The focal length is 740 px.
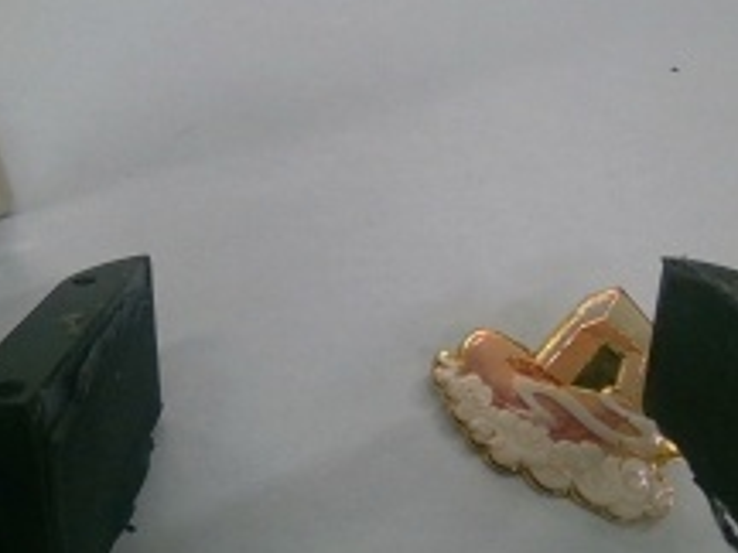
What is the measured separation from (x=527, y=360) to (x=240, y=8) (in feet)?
0.32

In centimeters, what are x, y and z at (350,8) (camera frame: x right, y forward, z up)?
(-0.4, 16.3, 5.8)

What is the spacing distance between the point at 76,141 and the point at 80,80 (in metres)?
0.02

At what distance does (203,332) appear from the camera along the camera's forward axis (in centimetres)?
11.3

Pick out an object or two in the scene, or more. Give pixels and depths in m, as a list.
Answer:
- small gold pin (551, 397): 0.110 m

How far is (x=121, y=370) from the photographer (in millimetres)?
77

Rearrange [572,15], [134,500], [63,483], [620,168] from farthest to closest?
[572,15], [620,168], [134,500], [63,483]

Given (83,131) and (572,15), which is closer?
(83,131)

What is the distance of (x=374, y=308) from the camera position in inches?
4.78

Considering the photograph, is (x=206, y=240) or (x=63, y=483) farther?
(x=206, y=240)

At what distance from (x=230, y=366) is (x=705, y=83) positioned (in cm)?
12.7

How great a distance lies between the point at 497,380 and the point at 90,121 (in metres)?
0.08

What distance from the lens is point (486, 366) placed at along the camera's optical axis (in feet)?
0.36

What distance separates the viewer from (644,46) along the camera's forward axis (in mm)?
175

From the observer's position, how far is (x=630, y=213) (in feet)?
0.47

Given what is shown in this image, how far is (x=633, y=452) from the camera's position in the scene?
4.26 inches

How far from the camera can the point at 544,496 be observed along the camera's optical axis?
0.357 ft

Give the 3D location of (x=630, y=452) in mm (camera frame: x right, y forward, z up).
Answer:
(37, 108, -25)
